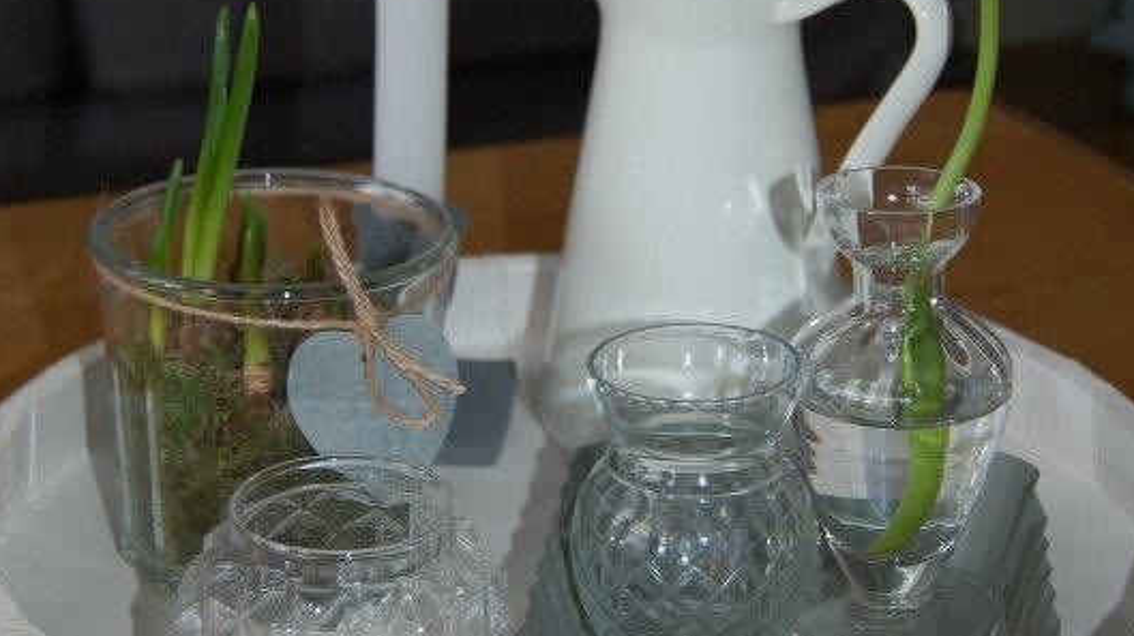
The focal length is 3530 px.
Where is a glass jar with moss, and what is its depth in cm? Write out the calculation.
Location: (236, 332)
Edges: (116, 538), (356, 178)
Apparent span = √((356 - 116)² + (538 - 178)²) = 433 px
Real span ≈ 13.2 cm
Depth = focal length · real span / apparent span = 3530 · 13.2 / 433 = 107.6 cm
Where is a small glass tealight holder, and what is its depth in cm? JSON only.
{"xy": [695, 502], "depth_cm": 100.8}
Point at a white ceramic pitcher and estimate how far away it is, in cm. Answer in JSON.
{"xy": [706, 146], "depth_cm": 113.6}
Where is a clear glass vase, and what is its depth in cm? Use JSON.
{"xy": [899, 427], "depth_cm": 102.1}
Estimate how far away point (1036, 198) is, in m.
1.50
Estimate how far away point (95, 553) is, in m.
1.13
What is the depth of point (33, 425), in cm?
118.2
